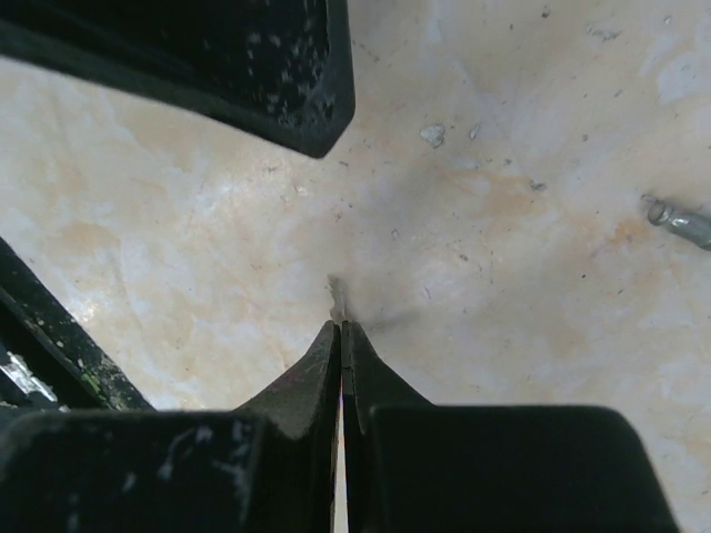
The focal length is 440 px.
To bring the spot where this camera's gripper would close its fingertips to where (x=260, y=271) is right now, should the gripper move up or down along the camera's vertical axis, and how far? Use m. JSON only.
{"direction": "up", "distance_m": 0.020}

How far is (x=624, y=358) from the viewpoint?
181 millimetres

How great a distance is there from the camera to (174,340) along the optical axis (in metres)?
0.185

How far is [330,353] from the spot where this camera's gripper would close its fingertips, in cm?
3.9

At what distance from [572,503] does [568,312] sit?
16.2 centimetres

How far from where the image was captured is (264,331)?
0.598 ft

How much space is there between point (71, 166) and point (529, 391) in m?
0.207

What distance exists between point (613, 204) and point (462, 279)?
0.063 meters

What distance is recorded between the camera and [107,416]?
3.4 cm

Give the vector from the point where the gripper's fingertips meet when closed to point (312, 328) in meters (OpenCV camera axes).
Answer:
(-0.014, 0.004, 0.032)

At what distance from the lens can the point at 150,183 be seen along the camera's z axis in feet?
0.545

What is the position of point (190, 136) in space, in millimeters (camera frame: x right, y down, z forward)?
(-61, -50, 161)

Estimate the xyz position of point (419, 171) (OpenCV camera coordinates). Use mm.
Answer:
(24, -37, 162)

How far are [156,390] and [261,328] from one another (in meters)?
0.058

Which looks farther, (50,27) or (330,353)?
(330,353)

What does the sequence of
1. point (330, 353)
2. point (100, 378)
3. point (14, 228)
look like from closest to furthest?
point (330, 353) → point (14, 228) → point (100, 378)

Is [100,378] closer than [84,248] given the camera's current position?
No

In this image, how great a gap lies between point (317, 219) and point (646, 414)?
16.5 centimetres

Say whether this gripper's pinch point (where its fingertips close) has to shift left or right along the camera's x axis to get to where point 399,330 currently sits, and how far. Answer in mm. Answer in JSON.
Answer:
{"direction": "right", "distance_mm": 22}

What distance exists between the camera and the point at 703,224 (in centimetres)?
15.3

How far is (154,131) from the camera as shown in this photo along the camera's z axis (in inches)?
6.32

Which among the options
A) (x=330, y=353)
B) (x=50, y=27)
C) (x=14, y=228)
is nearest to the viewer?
(x=50, y=27)

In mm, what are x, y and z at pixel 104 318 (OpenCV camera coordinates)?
(-106, 20, 183)

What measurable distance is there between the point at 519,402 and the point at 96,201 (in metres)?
0.193

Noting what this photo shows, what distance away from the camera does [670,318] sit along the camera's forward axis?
0.175 metres

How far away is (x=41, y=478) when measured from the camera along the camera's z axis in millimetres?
31

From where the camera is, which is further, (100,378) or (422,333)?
(100,378)
